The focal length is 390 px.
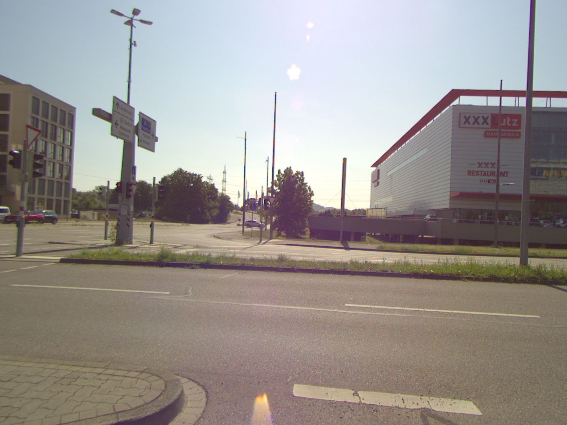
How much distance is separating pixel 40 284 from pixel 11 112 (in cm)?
7883

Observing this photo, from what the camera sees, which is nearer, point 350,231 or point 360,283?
point 360,283

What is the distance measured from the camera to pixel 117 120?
18775 mm

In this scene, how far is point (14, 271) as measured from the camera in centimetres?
892

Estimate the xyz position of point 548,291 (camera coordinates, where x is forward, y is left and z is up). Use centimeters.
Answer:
(842, -575, -164)

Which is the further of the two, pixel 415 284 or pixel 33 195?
pixel 33 195

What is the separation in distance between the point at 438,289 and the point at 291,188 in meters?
36.4

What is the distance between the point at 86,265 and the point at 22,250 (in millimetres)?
5790

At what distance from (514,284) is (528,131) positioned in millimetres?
4319

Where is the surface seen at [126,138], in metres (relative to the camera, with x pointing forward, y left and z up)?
(19.65, 7.86, 3.54)

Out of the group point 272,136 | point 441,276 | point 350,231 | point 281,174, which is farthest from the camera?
point 281,174

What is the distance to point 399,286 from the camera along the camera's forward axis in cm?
851

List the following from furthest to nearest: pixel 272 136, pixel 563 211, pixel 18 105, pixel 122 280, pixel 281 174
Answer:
pixel 563 211
pixel 18 105
pixel 281 174
pixel 272 136
pixel 122 280

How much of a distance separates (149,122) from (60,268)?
14.0m

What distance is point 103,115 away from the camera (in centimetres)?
1790

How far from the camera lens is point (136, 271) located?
9505 mm

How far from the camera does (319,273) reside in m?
9.71

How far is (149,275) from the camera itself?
8741 millimetres

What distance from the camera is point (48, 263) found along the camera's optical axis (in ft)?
33.5

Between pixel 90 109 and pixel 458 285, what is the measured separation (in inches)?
636

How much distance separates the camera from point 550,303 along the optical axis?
7121 mm

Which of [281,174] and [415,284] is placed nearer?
[415,284]

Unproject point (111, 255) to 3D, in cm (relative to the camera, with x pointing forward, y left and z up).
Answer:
(1122, 490, -117)
